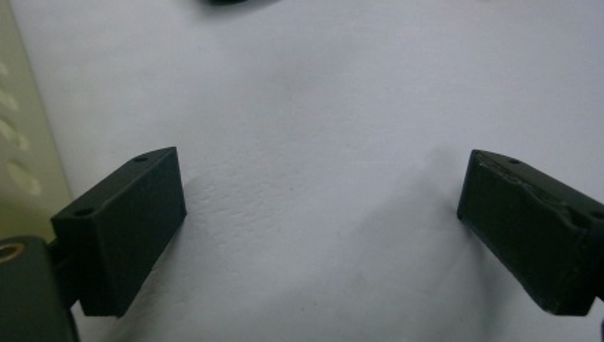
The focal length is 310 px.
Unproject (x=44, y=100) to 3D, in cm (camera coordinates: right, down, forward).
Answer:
(-9.6, -2.7, 11.5)

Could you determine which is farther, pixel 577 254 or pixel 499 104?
pixel 499 104

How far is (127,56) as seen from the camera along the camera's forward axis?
0.125m

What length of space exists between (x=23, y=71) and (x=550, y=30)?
21.8 centimetres

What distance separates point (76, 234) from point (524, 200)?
0.092 metres

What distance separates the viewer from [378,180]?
0.105m

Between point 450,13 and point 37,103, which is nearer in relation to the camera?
point 37,103

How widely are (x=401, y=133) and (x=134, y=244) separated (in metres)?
0.092

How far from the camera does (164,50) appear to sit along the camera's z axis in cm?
12.7

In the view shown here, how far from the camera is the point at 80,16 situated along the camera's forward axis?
5.24 inches

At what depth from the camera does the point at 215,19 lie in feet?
0.443

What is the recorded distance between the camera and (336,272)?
0.093 metres

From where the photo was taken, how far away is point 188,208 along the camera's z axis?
0.327 ft

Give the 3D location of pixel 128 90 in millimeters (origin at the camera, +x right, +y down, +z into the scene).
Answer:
(-67, -31, 118)

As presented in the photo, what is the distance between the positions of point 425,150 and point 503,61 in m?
0.060

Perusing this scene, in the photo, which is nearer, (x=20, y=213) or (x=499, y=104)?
(x=20, y=213)

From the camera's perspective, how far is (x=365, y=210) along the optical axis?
0.101 metres

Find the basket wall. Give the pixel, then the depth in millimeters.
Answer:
(22,138), 86 millimeters
